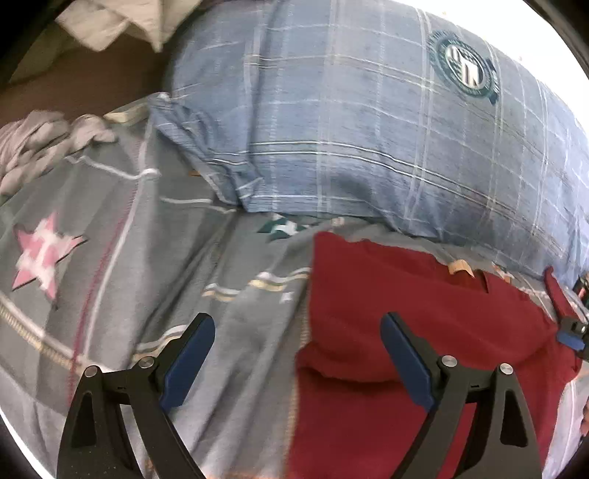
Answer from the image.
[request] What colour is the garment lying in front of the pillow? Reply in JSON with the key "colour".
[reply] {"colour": "dark red"}
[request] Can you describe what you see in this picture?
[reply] A dark red piece of clothing lies on grey patterned bedding in front of a blue plaid pillow, with black gripper fingers with blue pads in the foreground.
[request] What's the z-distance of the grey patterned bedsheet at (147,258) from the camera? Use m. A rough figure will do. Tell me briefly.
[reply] Roughly 0.24m.
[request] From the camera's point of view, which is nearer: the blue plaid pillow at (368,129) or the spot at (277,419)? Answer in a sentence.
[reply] The nearer one is the spot at (277,419).
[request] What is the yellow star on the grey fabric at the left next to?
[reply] The star is pink, not yellow; it's beside a dark reddish stripe.
